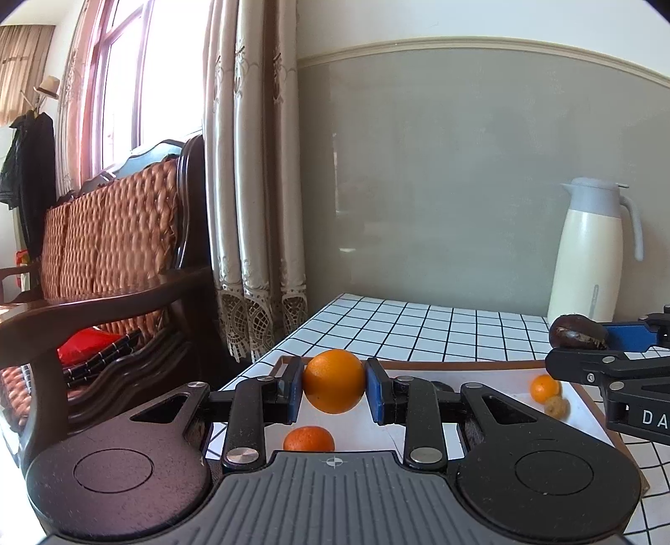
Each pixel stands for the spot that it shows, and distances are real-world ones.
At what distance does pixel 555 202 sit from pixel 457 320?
309mm

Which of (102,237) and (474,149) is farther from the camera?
(102,237)

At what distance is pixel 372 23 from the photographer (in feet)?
1.705

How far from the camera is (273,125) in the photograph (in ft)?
1.896

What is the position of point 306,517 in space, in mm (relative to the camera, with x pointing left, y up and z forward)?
(5, -40, 44)

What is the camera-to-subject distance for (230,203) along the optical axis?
1.952 feet

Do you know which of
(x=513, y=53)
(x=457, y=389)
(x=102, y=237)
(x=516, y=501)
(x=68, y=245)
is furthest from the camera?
(x=68, y=245)

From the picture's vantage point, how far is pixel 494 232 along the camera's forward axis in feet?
1.806

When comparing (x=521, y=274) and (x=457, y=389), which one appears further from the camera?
(x=521, y=274)

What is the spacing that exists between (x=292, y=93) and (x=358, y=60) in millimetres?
170

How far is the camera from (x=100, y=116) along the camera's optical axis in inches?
47.56

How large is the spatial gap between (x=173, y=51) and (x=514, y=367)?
4.909 ft

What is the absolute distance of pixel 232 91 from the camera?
53.4cm

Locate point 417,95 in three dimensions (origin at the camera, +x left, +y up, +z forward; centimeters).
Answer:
(-16.8, 39.6, 53.5)

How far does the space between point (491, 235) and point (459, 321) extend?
184 mm

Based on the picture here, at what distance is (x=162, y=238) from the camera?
68.0 centimetres

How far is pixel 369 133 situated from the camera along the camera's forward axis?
60.0 centimetres

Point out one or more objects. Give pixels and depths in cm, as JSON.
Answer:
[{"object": "checked tabletop", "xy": [419, 327], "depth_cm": 51.7}, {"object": "white tray", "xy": [586, 400], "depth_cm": 22.7}, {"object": "small tangerine", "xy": [309, 438], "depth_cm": 23.3}]
